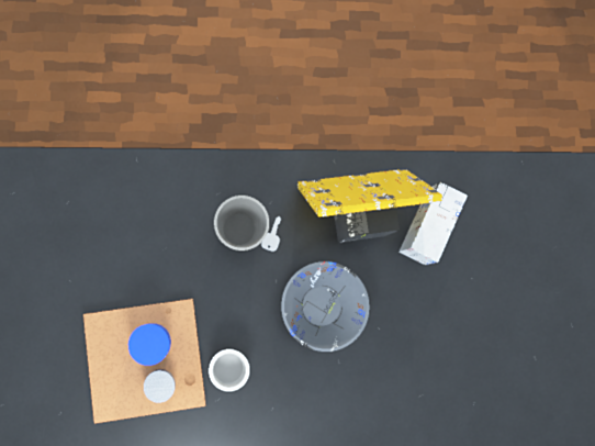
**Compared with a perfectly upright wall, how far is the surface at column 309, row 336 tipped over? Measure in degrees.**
39

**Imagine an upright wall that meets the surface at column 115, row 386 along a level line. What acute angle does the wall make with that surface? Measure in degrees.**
90

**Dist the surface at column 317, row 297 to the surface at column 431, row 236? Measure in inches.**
6.8

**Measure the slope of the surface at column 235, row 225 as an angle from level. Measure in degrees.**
0

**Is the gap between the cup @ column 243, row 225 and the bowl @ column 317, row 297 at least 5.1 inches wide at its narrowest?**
no

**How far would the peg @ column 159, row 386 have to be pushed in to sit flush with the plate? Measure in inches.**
1.1

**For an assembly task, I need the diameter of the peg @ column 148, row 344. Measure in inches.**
2.0

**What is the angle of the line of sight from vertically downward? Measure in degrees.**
9

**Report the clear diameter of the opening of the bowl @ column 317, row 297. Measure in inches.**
4.3

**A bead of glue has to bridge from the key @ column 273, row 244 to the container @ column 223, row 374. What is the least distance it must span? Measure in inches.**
5.5

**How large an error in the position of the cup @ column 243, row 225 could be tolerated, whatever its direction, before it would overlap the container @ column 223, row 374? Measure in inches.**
5.0

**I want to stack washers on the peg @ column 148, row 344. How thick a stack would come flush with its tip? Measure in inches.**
2.2

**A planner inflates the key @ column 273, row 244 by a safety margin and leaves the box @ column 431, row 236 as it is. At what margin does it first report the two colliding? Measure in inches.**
6.6

